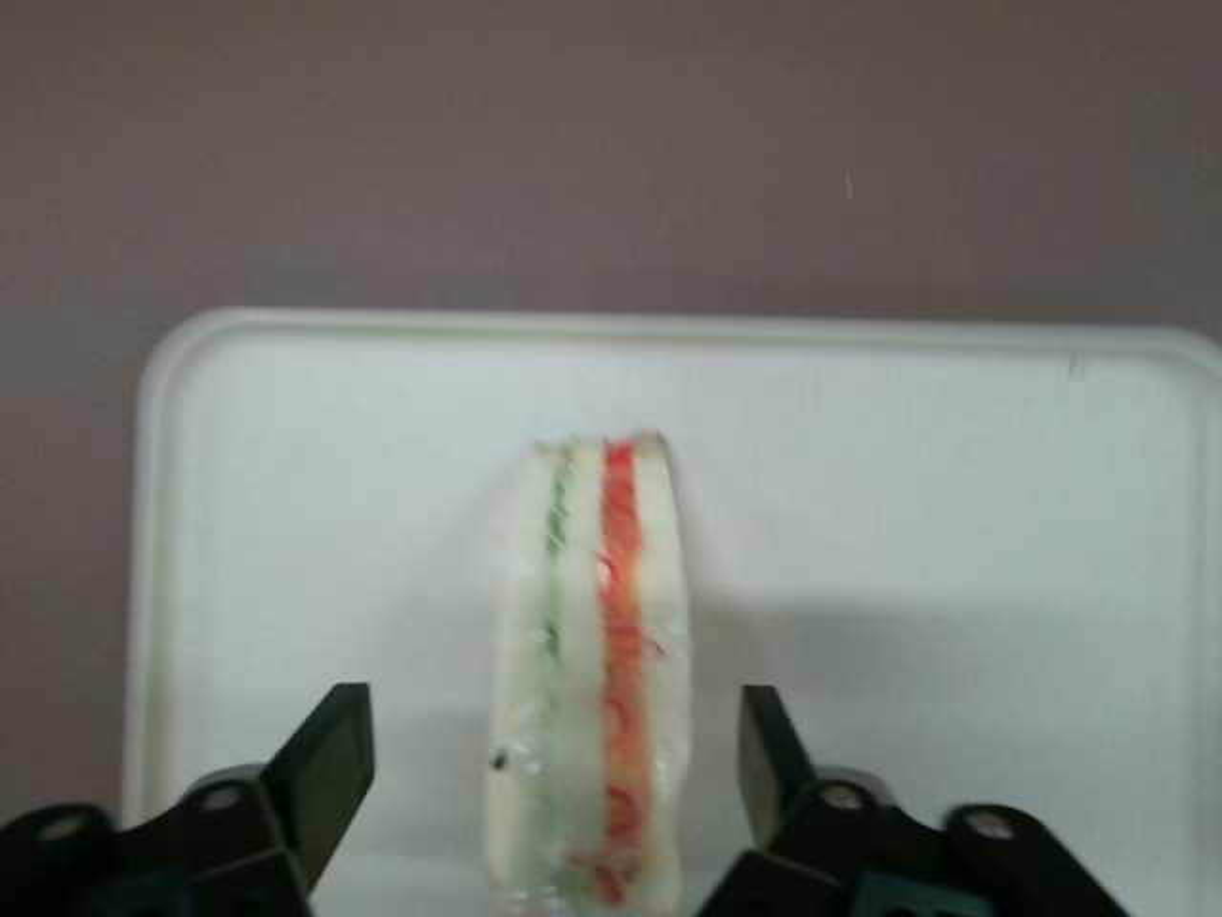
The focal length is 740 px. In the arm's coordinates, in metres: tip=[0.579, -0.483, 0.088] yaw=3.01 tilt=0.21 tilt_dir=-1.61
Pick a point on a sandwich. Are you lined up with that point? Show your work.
Sandwich: pixel (594, 669)
Where the gripper would land: (575, 661)
Gap right in the image ≈ 0.005 m
Gap up in the image ≈ -0.001 m
Image right, in the arm's axes = (cos(yaw), sin(yaw)) = (cos(3.01), sin(3.01)) = (-0.991, 0.131)
Image up, in the arm's axes = (-sin(yaw), cos(yaw)) = (-0.131, -0.991)
Move = gap right × image right + gap up × image up = 0.005 × (-0.991, 0.131) + (-0.001) × (-0.131, -0.991) = (-0.005, 0.002) m
New position = tip + move = (0.579, -0.483) + (-0.005, 0.002) = (0.574, -0.481) m
Length of the move = √((-0.005)² + 0.002²) = 0.005 m
Lined up (within 0.02 m)? 0.005 < 0.02, so yes
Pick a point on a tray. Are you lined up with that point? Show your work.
Tray: pixel (917, 533)
Where the gripper would land: (575, 661)
Gap right in the image ≈ 0.116 m
Gap up in the image ≈ 0.032 m
Image right, in the arm's axes = (cos(yaw), sin(yaw)) = (cos(3.01), sin(3.01)) = (-0.991, 0.131)
Image up, in the arm's axes = (-sin(yaw), cos(yaw)) = (-0.131, -0.991)
Move = gap right × image right + gap up × image up = 0.116 × (-0.991, 0.131) + 0.032 × (-0.131, -0.991) = (-0.119, -0.017) m
New position = tip + move = (0.579, -0.483) + (-0.119, -0.017) = (0.460, -0.500) m
Length of the move = √((-0.119)² + (-0.017)²) = 0.120 m
Lined up (within 0.02 m)? 0.120 ≥ 0.02, so no
